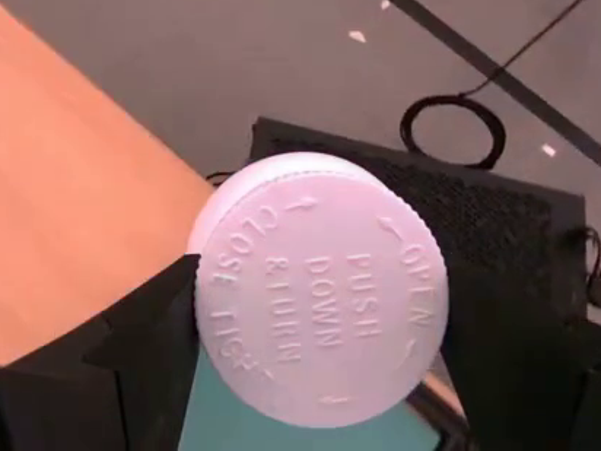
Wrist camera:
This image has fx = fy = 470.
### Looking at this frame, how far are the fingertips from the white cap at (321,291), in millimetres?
13 mm

